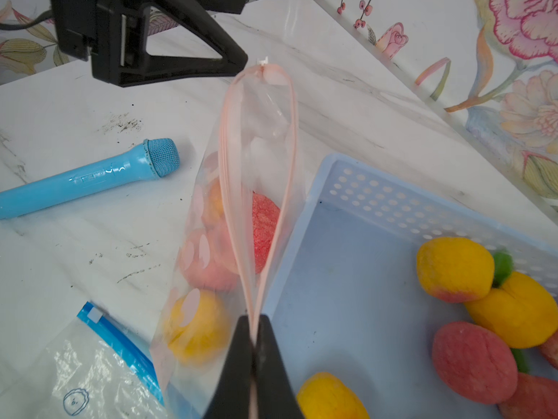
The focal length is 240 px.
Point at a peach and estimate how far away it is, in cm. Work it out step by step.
Location: (474, 363)
Opposite edges: (461, 394), (489, 330)
Span in pixels = √((489 - 461)² + (394 - 330)²) = 70 px
Actual span ≈ 5.8 cm
Distance from the camera = focal length × actual span / span in pixels = 240 × 5.8 / 70 = 19.9 cm
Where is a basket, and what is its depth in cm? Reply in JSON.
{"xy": [357, 320], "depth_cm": 26.1}
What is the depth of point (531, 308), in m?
0.217
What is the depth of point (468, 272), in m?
0.228
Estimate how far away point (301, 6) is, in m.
0.504
